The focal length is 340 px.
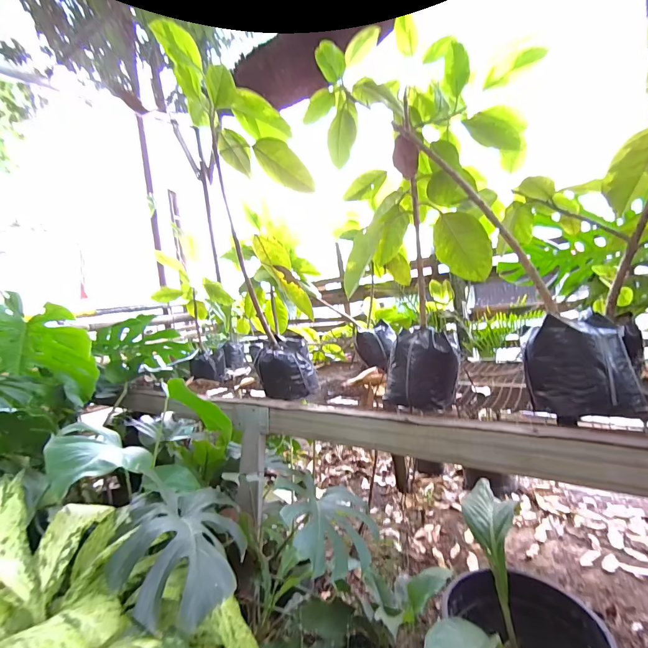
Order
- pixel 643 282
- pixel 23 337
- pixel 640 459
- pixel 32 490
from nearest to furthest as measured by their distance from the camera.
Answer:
pixel 640 459, pixel 32 490, pixel 23 337, pixel 643 282

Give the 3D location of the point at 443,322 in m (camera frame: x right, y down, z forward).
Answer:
(0.655, -0.009, 1.898)

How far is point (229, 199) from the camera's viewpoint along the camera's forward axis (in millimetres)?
1839

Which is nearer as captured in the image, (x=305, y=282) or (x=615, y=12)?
(x=615, y=12)

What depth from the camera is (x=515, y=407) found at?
2.641 feet

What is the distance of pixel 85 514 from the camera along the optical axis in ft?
2.192

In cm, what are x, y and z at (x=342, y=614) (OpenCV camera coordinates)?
(4.3, 67.7, 80.4)

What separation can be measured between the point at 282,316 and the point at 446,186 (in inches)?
46.81

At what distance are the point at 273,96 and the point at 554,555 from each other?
7.004 feet

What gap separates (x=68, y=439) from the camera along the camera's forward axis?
681 millimetres

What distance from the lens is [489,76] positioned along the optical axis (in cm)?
79.4

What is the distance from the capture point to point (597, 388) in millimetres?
638

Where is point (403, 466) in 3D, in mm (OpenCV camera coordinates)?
(415, 744, 1806)

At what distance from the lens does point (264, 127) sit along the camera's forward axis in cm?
85.0

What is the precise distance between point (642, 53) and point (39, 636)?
1407 millimetres

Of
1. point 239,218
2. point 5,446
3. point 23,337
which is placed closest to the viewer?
point 5,446

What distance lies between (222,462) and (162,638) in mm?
772

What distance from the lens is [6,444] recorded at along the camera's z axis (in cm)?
88.9

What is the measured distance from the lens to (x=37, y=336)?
120.8cm

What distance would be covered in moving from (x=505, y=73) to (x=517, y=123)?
0.363 feet

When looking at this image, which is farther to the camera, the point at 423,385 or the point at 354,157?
the point at 354,157

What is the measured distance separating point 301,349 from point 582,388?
72.7 centimetres
